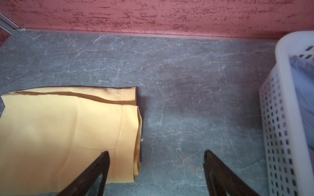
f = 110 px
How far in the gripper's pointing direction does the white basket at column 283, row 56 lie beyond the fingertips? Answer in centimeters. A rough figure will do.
about 10 cm
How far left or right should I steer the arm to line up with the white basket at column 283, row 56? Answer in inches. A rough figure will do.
right: 7 in
